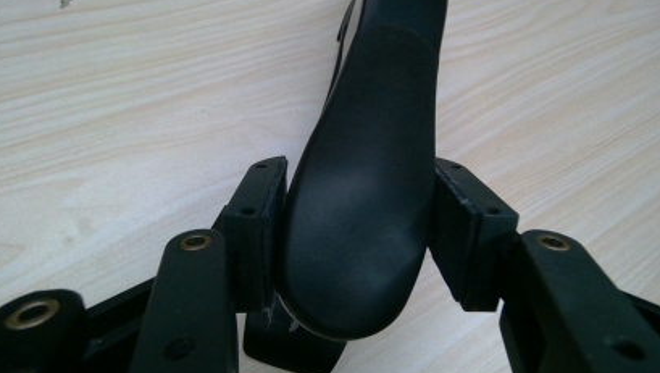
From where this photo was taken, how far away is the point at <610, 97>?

255 millimetres

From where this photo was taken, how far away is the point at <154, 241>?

163 millimetres

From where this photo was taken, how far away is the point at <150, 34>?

212 millimetres

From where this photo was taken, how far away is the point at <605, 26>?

291 millimetres

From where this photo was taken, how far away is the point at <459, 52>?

248 millimetres

